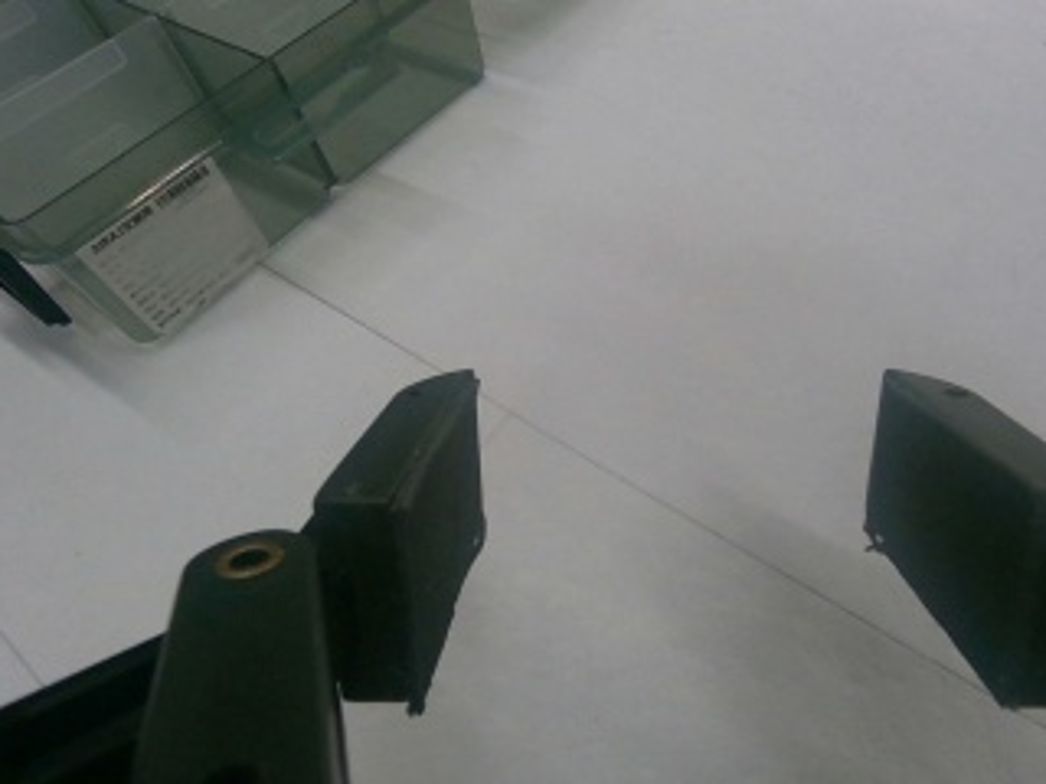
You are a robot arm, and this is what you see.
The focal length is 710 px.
Teleop here, how wide is the white label @ column 161, row 246 so I can set the jaws?
1.3 inches
